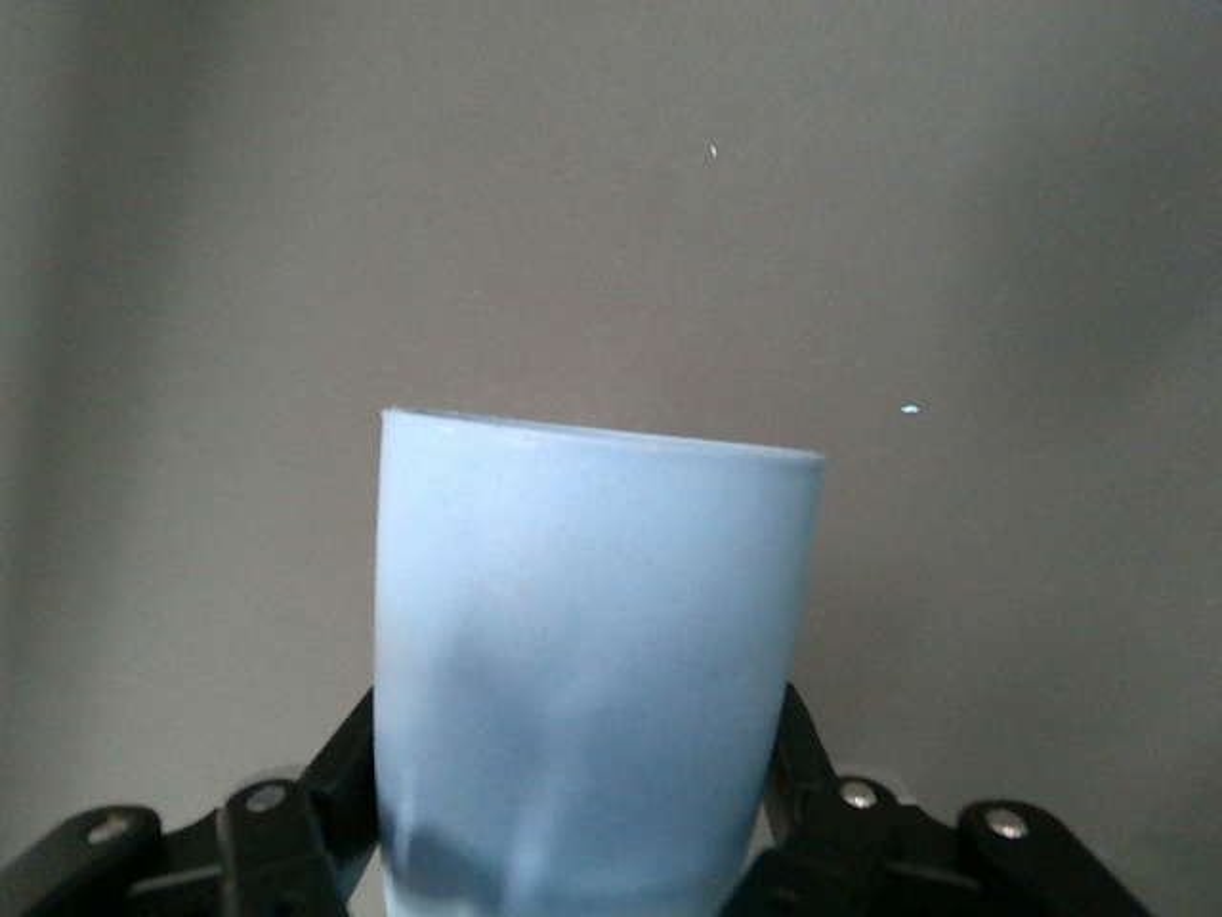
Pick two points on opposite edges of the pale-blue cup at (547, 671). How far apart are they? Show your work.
Actual size: about 6.4 cm
Opposite edges: (375, 662), (783, 685)
Apparent size = sqrt((783 - 375)^2 + (685 - 662)^2) = 409 px
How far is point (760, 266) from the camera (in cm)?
36.6
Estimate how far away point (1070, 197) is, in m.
0.32
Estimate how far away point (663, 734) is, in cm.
10.1
